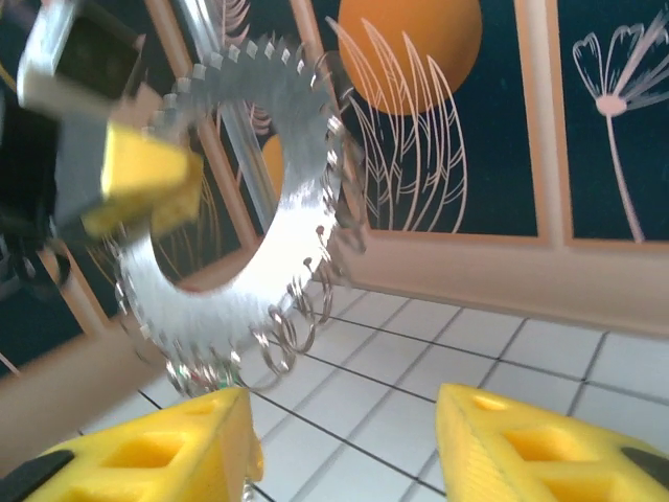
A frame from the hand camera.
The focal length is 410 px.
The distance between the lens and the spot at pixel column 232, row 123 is 0.88 m.
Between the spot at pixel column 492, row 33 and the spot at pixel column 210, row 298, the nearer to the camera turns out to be the spot at pixel column 210, row 298.
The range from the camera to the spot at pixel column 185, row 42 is 0.81 m.
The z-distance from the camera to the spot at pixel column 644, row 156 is 0.45 m.
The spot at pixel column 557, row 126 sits 0.50 m from the camera.
